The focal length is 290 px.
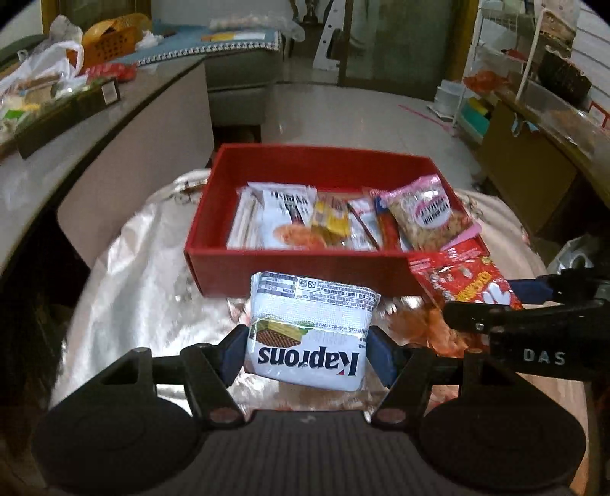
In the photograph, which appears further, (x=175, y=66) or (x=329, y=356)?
(x=175, y=66)

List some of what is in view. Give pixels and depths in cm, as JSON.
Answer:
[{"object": "bench", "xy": [145, 305], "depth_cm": 25.4}, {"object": "wafer pack", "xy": [311, 332], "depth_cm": 14.0}, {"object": "box", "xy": [305, 267], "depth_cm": 23.6}]

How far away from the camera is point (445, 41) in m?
1.236

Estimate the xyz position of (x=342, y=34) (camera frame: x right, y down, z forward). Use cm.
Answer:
(22.7, -144.8, 134.3)

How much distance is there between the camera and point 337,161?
0.355 meters

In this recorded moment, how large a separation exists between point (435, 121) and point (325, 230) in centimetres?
148.7

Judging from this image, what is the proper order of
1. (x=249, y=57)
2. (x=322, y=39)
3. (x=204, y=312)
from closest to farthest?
1. (x=204, y=312)
2. (x=249, y=57)
3. (x=322, y=39)

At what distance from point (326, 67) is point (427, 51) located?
2.693ft

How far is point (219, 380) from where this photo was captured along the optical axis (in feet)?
0.249

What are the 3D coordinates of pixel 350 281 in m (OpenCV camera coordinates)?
(0.039, 0.015, 0.254)

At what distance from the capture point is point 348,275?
0.814 ft

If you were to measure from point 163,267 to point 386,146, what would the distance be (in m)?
1.036

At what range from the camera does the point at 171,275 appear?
0.278 metres

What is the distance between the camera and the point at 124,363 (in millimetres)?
75

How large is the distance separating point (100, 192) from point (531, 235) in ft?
3.042

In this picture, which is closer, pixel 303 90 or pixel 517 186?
pixel 517 186

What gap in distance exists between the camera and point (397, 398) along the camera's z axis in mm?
66

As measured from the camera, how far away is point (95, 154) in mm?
249
